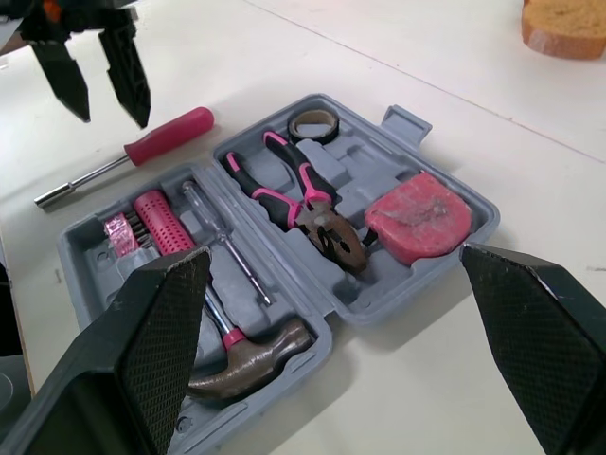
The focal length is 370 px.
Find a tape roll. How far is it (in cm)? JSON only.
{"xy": [316, 116], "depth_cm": 32.7}
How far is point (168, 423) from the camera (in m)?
0.071
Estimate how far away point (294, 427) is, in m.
0.189
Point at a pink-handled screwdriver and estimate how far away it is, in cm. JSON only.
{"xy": [196, 122], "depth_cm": 35.0}
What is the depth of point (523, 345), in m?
0.074
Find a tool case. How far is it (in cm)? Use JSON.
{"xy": [369, 158], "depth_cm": 28.6}
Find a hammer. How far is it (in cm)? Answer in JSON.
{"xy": [253, 364], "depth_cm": 19.1}
